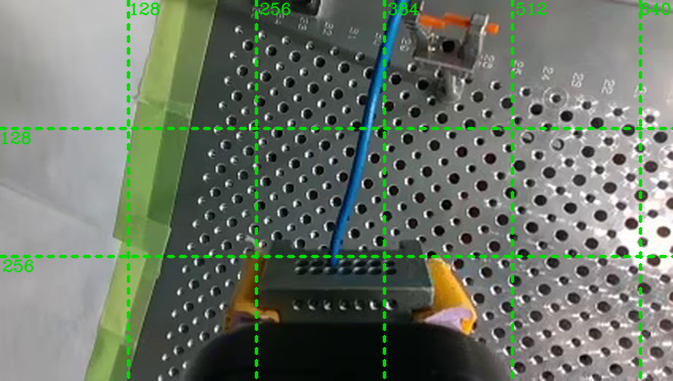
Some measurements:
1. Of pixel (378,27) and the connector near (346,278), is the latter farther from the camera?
No.
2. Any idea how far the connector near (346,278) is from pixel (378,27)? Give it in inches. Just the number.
11.1
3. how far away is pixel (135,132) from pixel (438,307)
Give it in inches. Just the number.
14.1
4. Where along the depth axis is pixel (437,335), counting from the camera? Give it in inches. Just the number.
3.2
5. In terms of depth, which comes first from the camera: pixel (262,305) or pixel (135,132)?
pixel (262,305)
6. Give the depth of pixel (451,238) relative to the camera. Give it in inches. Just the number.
13.8
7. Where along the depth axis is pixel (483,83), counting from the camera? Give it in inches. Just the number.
13.3
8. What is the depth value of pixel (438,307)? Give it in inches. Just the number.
4.5
